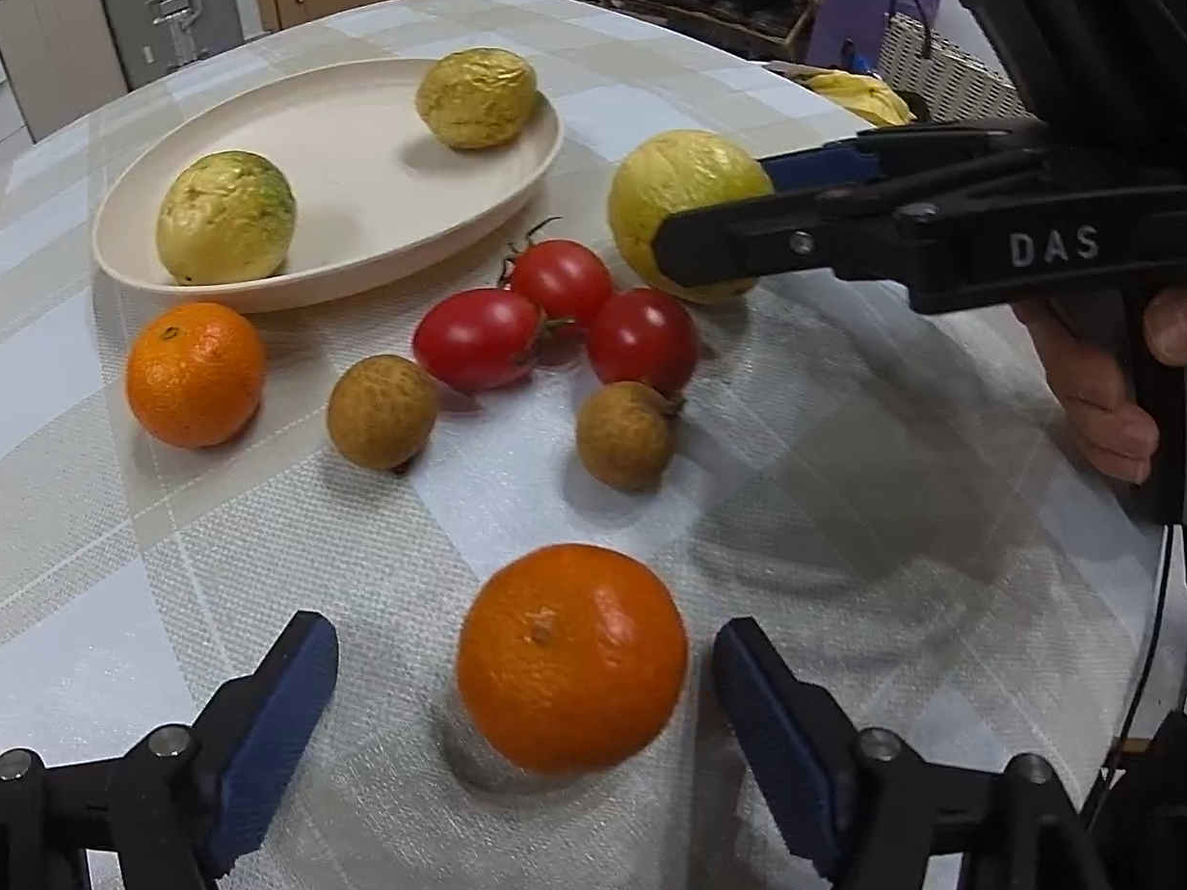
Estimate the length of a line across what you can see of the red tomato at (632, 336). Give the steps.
True span ≈ 2.8 cm
Opposite edges: (591, 329), (697, 349)
Apparent span = √((697 - 591)² + (349 - 329)²) = 108 px
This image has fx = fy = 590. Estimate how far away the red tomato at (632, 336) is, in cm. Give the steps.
Distance = focal length × true span / apparent span = 590 × 2.8 / 108 = 15.3 cm
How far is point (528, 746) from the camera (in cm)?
8.6
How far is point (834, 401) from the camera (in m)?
0.162
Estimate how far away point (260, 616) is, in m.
0.125
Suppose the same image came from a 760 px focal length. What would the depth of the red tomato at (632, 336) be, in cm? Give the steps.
Distance = focal length × true span / apparent span = 760 × 2.8 / 108 = 19.7 cm
